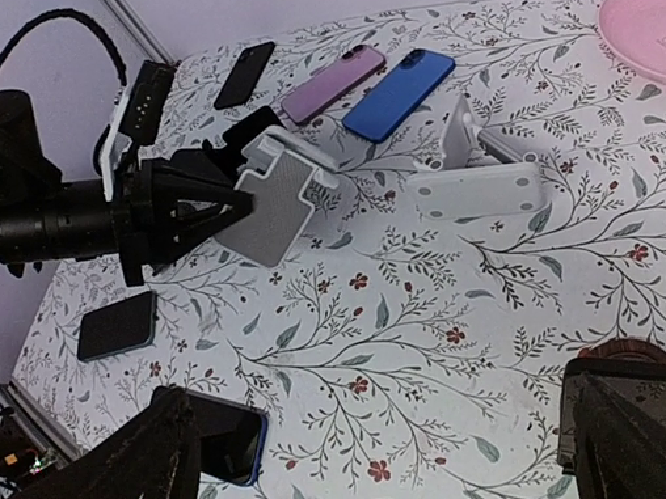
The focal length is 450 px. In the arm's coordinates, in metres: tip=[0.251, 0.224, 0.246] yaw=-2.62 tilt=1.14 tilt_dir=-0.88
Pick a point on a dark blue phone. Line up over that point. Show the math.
Dark blue phone: at (375, 117)
Going straight down, the gripper lands at: (506, 455)
Offset right in the image ≈ -0.088 m
Offset up in the image ≈ 0.362 m
Image right, in the arm's axes = (cos(yaw), sin(yaw)) = (cos(-2.62), sin(-2.62)) = (-0.867, -0.498)
Image up, in the arm's axes = (-sin(yaw), cos(yaw)) = (0.498, -0.867)
Move = offset right * image right + offset up * image up = -0.088 * (-0.867, -0.498) + 0.362 * (0.498, -0.867) = (0.257, -0.270) m
Target = tip + move = (0.251, 0.224) + (0.257, -0.270) = (0.508, -0.046) m
Length of the move = sqrt(0.257^2 + (-0.270)^2) = 0.373 m
Lined up already (within 0.02 m)? 0.373 >= 0.02, so no
